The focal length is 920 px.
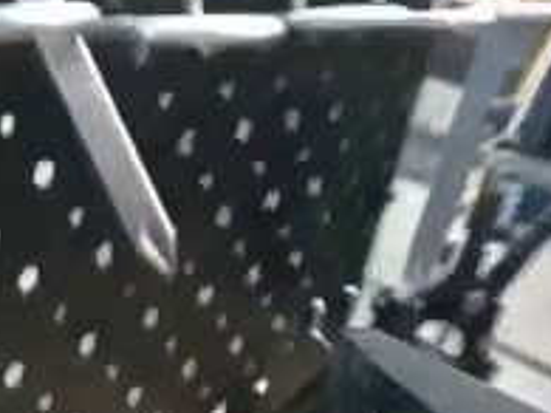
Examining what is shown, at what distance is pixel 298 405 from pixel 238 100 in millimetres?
137

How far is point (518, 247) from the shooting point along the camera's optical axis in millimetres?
375

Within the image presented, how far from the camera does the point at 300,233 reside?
305 mm

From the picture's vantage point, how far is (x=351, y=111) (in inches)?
11.95

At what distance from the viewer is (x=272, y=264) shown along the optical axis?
0.30m

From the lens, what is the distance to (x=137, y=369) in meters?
0.25

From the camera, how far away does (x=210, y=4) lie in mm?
210

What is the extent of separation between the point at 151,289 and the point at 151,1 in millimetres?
83

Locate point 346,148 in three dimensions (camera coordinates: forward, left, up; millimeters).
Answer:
(312, -21, 19)

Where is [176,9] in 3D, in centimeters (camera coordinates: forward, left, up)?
(20.0, 2.2, 4.3)

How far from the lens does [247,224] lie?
0.27m

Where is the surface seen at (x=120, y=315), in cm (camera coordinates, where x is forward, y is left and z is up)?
(23.4, 4.0, -2.8)

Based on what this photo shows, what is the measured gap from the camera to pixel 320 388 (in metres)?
0.34

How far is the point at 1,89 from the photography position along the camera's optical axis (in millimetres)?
173
